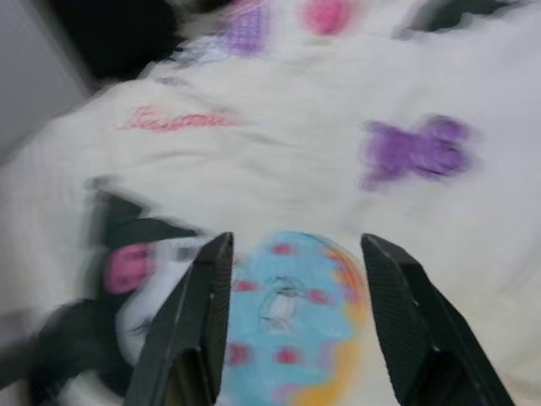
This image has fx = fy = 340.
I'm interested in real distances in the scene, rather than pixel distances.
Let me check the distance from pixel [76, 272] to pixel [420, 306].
Approximately 36.5 cm.
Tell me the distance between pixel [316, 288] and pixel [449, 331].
Close to 20.6 cm.
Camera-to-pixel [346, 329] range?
Estimated at 25.0 cm.
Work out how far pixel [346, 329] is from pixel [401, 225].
Straight line: 10.4 cm.
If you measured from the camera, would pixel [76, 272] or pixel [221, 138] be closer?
Pixel [76, 272] sits closer.
